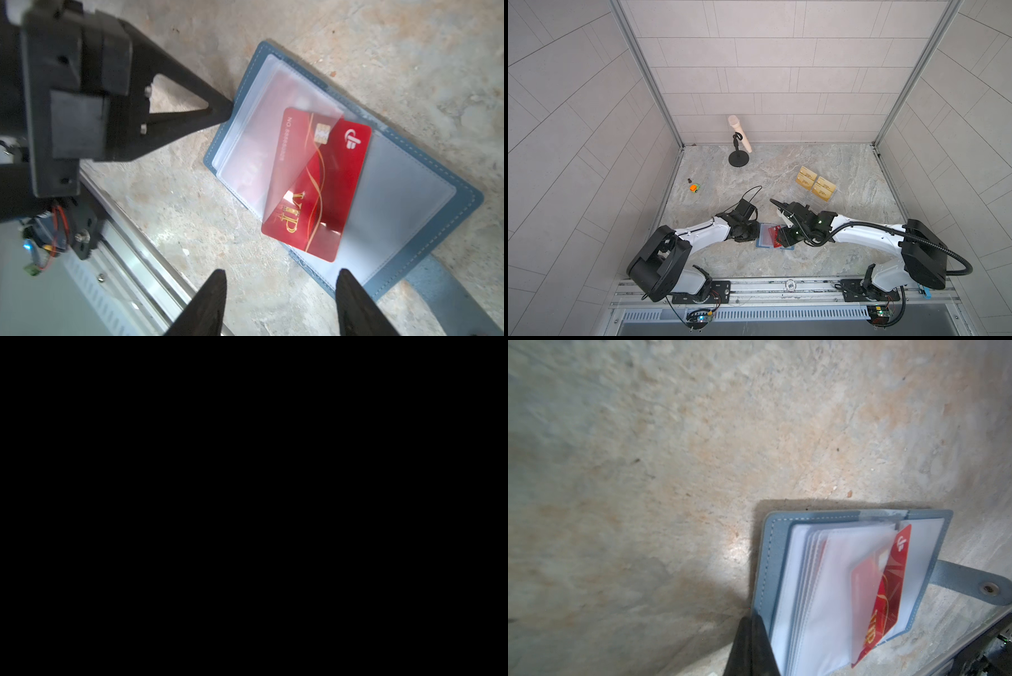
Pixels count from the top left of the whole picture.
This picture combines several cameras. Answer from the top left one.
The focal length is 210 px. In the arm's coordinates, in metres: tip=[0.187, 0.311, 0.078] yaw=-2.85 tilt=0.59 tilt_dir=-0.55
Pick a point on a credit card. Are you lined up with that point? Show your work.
Credit card: at (316, 185)
Going straight down, the gripper lands at: (308, 236)
Gap right in the image: about 0.006 m
Gap up in the image: about 0.033 m
Image right, in the arm's axes = (cos(yaw), sin(yaw)) = (cos(-2.85), sin(-2.85)) = (-0.958, -0.287)
Image up, in the arm's axes = (-sin(yaw), cos(yaw)) = (0.287, -0.958)
Move = gap right * image right + gap up * image up = 0.006 * (-0.958, -0.287) + 0.033 * (0.287, -0.958) = (0.004, -0.033) m
New position = tip + move = (0.187, 0.311) + (0.004, -0.033) = (0.191, 0.278) m
Length of the move = sqrt(0.004^2 + (-0.033)^2) = 0.033 m
Lined up (within 0.02 m)? 0.033 >= 0.02, so no
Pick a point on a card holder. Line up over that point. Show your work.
Card holder: at (467, 196)
Going straight down, the gripper lands at: (308, 236)
Gap right in the image: about 0.084 m
Gap up in the image: about 0.031 m
Image right, in the arm's axes = (cos(yaw), sin(yaw)) = (cos(-2.85), sin(-2.85)) = (-0.958, -0.287)
Image up, in the arm's axes = (-sin(yaw), cos(yaw)) = (0.287, -0.958)
Move = gap right * image right + gap up * image up = 0.084 * (-0.958, -0.287) + 0.031 * (0.287, -0.958) = (-0.072, -0.054) m
New position = tip + move = (0.187, 0.311) + (-0.072, -0.054) = (0.115, 0.257) m
Length of the move = sqrt((-0.072)^2 + (-0.054)^2) = 0.090 m
Lined up to begin with (within 0.02 m)? 0.090 >= 0.02, so no
